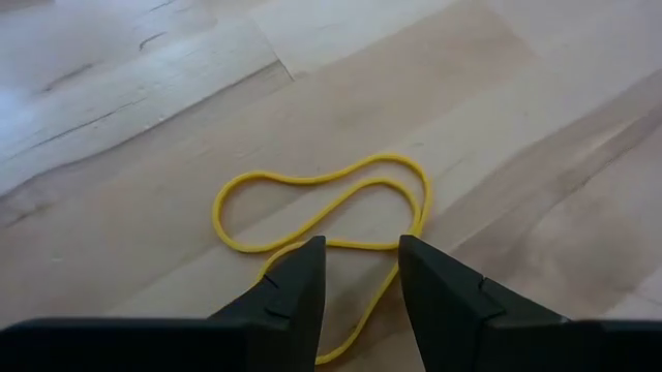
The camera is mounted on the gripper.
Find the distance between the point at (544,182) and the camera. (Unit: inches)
I'd estimate 5.0 in.
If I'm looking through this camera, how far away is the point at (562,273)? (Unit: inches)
4.5 in, roughly.
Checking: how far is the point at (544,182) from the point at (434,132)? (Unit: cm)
Best guess: 4.5 cm.
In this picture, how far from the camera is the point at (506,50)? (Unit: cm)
I'd estimate 14.7 cm.
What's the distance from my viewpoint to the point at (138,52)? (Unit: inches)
The camera is 5.5 in from the point at (138,52).
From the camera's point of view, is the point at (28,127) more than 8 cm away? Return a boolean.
True
